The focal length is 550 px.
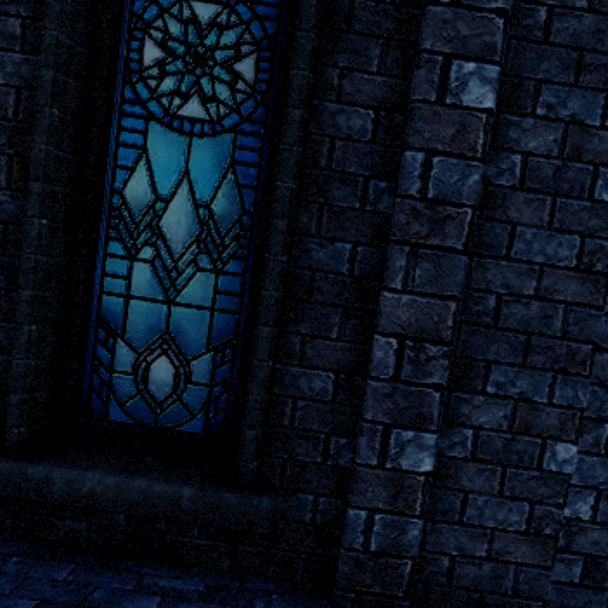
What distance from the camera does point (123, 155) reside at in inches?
140

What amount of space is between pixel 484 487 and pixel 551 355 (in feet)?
2.71

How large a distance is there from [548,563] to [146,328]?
278cm

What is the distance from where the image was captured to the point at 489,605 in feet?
9.80

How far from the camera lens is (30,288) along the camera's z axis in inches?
128

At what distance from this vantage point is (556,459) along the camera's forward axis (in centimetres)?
293

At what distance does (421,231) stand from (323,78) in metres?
1.05

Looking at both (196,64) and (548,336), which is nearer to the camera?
(548,336)

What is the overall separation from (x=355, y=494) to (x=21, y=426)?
1963 millimetres

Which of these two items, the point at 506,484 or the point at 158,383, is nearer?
the point at 506,484

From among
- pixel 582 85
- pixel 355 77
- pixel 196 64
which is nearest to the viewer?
pixel 582 85

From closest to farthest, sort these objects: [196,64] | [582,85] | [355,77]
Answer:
1. [582,85]
2. [355,77]
3. [196,64]

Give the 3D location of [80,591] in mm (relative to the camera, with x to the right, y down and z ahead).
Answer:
(-1186, 1554, 2988)

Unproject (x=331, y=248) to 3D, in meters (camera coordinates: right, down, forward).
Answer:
(0.17, -0.31, 3.21)

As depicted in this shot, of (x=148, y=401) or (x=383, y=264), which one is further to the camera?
(x=148, y=401)

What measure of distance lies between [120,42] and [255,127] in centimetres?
93

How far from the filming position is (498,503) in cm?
297

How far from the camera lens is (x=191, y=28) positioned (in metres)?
3.49

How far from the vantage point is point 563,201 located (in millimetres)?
2897

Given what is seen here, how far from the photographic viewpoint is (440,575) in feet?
9.87

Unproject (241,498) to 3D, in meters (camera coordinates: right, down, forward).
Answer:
(-0.34, 1.12, 3.13)

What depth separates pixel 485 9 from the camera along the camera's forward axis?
2844 millimetres

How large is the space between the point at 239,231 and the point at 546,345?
1927 mm
